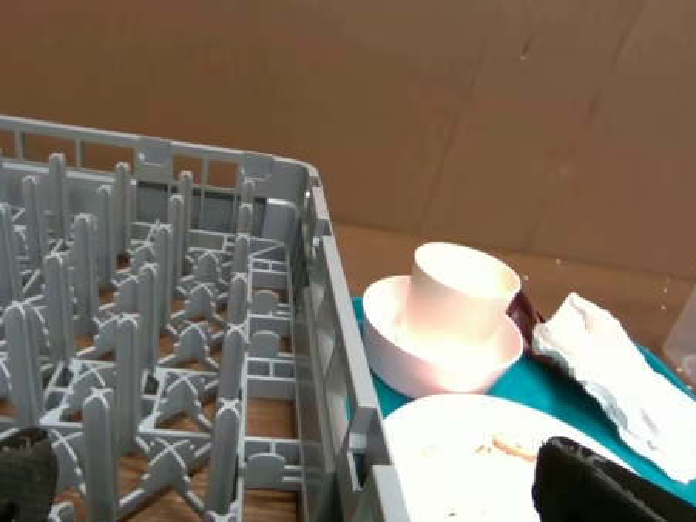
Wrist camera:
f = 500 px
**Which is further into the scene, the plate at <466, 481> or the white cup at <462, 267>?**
the white cup

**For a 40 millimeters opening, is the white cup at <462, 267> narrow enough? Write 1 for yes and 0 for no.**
0

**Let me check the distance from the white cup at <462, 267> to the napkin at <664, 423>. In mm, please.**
178 millimeters

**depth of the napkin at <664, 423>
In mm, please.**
352 millimeters

